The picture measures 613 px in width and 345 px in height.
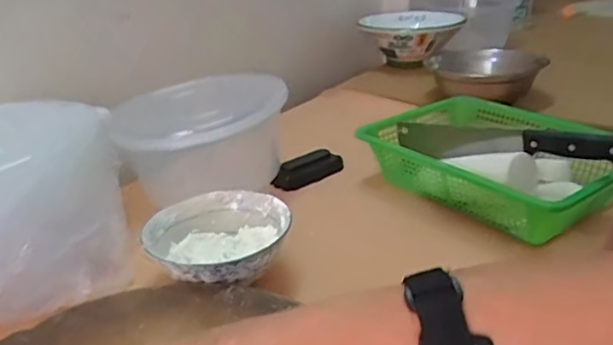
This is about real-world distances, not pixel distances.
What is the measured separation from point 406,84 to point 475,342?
872 mm

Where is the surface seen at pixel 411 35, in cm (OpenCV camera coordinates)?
(21.5, -27.9, 116.8)

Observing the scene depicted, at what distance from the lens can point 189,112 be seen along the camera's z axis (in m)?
0.705

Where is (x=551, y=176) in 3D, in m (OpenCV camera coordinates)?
(0.312, 0.005, 0.730)

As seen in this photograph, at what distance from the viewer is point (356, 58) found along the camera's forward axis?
53.79 inches

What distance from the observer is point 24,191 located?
54.3 centimetres

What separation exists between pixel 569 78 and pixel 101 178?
0.890 m

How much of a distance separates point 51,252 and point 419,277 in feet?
1.274

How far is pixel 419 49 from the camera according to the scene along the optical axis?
1.238 metres

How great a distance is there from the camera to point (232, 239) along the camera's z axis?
62.4 cm

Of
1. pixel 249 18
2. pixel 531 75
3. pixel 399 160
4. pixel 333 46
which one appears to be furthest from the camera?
pixel 249 18

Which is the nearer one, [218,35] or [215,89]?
[215,89]

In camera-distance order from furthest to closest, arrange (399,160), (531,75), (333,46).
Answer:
1. (333,46)
2. (531,75)
3. (399,160)

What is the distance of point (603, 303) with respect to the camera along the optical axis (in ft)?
0.883

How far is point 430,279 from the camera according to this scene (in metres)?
0.296

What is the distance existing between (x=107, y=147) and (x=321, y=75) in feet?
3.233

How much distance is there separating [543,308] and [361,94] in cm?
84.4

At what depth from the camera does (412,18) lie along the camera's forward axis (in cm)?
136.0

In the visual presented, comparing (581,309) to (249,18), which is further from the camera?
(249,18)

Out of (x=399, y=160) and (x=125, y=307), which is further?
(x=399, y=160)

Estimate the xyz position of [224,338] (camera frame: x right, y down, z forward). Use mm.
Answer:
(-41, 83, 288)

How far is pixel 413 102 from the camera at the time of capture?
1.106 m

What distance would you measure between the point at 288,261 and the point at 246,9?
1032mm
